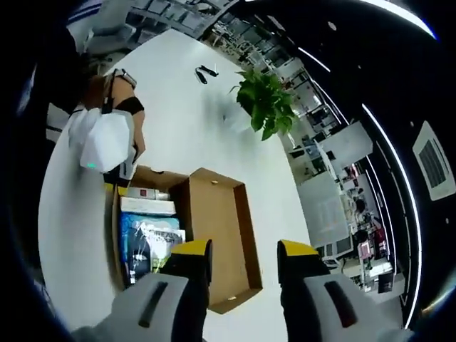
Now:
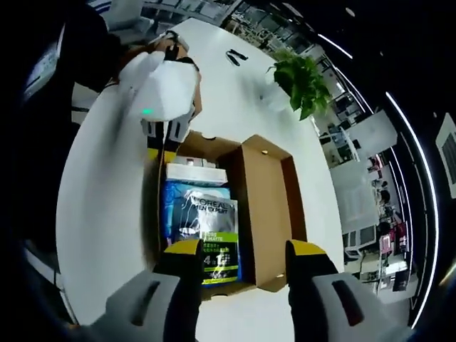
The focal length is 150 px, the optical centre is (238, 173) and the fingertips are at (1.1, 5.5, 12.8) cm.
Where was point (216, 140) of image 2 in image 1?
[164, 173]
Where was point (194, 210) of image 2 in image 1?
[145, 240]
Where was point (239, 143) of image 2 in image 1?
[186, 176]
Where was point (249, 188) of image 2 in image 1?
[194, 220]
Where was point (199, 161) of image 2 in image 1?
[152, 192]
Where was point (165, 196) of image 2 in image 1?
[121, 226]
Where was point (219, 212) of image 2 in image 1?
[166, 242]
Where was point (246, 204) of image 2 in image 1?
[191, 235]
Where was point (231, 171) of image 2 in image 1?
[179, 203]
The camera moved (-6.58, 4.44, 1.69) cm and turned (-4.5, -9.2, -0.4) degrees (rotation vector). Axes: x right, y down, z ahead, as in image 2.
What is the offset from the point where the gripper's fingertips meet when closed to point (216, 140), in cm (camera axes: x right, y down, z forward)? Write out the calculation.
In image 1: (164, 173)
Lens distortion: too large to triangulate
Estimated depth ≈ 29.8 cm
Right of the camera ≈ -4.6 cm
Down from the camera ≈ -6.8 cm
From the fingertips = (right, down, depth) − fingertips = (-4.6, -6.8, 29.8) − (1.1, 5.5, 12.8) = (-5.7, -12.3, 17.0) cm
Would closing now pinch that exact spot? no
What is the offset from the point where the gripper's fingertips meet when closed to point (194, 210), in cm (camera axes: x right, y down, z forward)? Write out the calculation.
In image 1: (145, 240)
Lens distortion: too large to triangulate
Estimated depth ≈ 24.6 cm
Right of the camera ≈ -7.6 cm
Down from the camera ≈ 6.4 cm
From the fingertips = (right, down, depth) − fingertips = (-7.6, 6.4, 24.6) − (1.1, 5.5, 12.8) = (-8.7, 0.9, 11.8) cm
Would closing now pinch that exact spot? no
